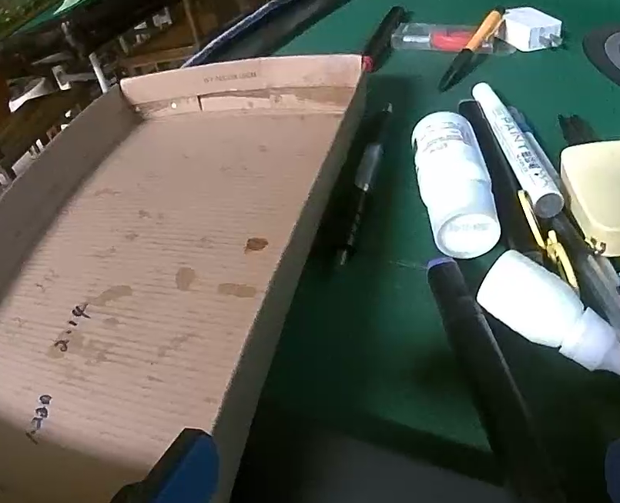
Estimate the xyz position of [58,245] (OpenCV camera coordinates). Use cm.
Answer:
(-15.8, -0.7, 26.4)

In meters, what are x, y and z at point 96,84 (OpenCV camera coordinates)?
(-0.978, -0.745, 1.871)

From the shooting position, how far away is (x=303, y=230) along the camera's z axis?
19.1 cm

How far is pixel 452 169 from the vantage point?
0.206 metres

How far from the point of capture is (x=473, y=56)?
1.099ft

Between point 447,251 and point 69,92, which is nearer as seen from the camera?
point 447,251

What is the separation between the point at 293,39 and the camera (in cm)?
45.6

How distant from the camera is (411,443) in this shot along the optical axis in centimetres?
15.2

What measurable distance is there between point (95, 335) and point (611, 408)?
22.0 cm

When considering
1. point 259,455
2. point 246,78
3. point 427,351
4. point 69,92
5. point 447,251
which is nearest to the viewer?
point 259,455

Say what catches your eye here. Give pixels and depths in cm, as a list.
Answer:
- empty cardboard box (111, 267): 23.6 cm
- white dropper bottle (543, 309): 15.5 cm
- black pen (362, 182): 24.8 cm
- orange pen (474, 48): 33.5 cm
- white pill bottle (454, 186): 20.0 cm
- white charger (531, 28): 33.9 cm

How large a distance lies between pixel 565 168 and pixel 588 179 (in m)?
0.013

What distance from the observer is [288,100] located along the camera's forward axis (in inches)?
12.78

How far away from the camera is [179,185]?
278 millimetres

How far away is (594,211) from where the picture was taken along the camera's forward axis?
0.175 metres

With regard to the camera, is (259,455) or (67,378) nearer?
(259,455)

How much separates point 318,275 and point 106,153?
218 mm

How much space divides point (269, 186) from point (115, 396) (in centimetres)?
13.7
